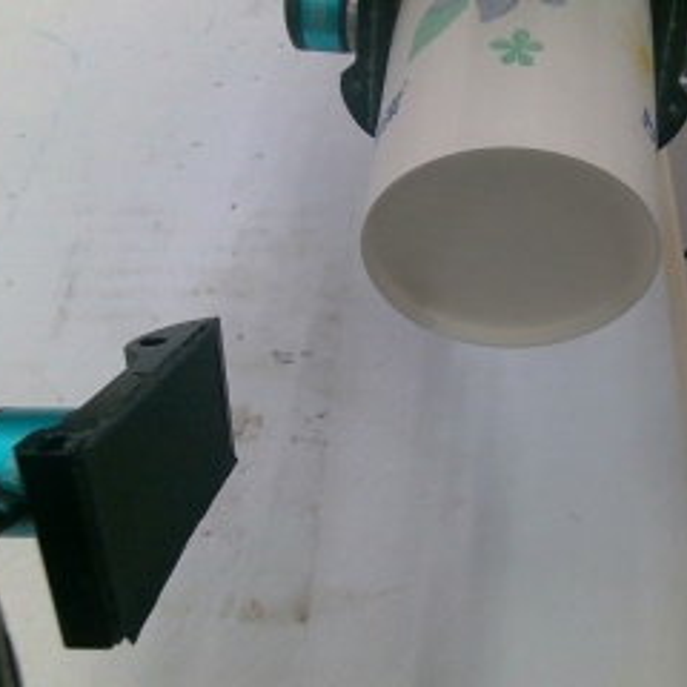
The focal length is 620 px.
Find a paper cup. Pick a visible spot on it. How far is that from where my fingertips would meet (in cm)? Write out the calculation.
Where the fingertips would meet: at (483, 378), depth ≈ 11.2 cm
Paper cup: at (508, 221), depth ≈ 10.4 cm
Forward = object depth - fingertip depth = 10.4 - 11.2 = -0.8 cm
Right of the fingertips ≈ 0.4 cm
Down from the fingertips ≈ -2.7 cm
Total distance = sqrt(forward^2 + right^2 + down^2) = sqrt((-0.8)^2 + 0.4^2 + (-2.7)^2) = 2.8 cm
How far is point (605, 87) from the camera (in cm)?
10.3
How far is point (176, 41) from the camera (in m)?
0.342
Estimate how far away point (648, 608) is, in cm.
21.0
